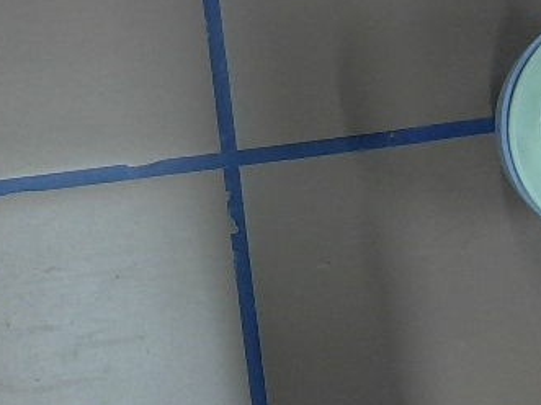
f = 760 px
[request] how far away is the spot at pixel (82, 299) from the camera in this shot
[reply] Roughly 468 millimeters from the viewpoint.
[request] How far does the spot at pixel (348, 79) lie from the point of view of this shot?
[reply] The depth is 468 millimeters.
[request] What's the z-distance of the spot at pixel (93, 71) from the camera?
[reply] The camera is 453 millimeters from the spot at pixel (93, 71).
